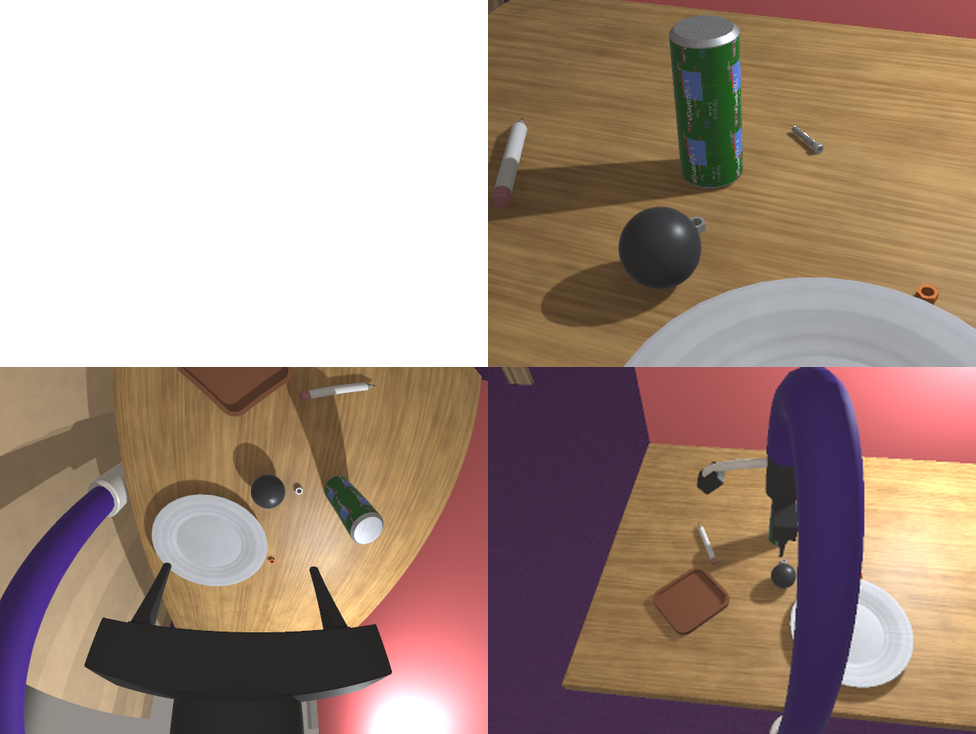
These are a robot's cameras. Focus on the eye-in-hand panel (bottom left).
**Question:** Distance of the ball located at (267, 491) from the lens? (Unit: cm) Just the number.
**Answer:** 28.9

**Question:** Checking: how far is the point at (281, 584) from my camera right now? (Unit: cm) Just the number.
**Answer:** 51.5

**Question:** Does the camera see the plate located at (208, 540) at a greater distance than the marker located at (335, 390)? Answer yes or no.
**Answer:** Yes.

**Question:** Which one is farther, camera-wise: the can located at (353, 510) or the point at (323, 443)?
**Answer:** point at (323, 443)

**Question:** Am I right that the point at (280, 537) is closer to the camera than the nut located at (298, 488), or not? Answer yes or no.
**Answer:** No.

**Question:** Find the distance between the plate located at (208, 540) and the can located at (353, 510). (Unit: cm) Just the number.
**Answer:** 28.9

